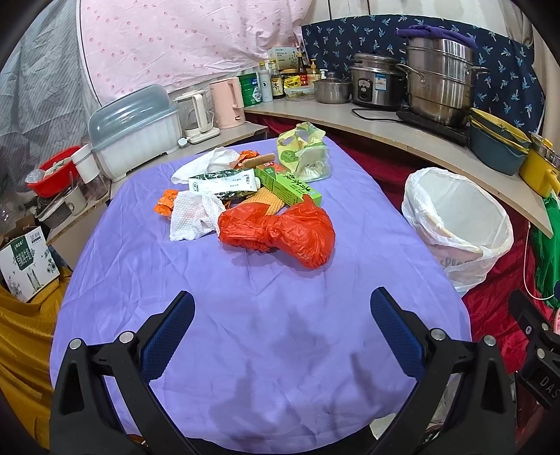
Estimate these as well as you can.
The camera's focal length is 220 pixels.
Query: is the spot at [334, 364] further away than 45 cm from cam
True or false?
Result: false
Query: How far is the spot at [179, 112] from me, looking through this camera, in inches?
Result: 30 in
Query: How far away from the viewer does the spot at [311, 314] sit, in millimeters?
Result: 228 mm
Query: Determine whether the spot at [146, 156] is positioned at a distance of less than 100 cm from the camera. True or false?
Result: true
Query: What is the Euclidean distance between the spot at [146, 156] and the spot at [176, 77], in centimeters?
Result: 44 cm
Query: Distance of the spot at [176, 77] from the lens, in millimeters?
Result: 760 mm
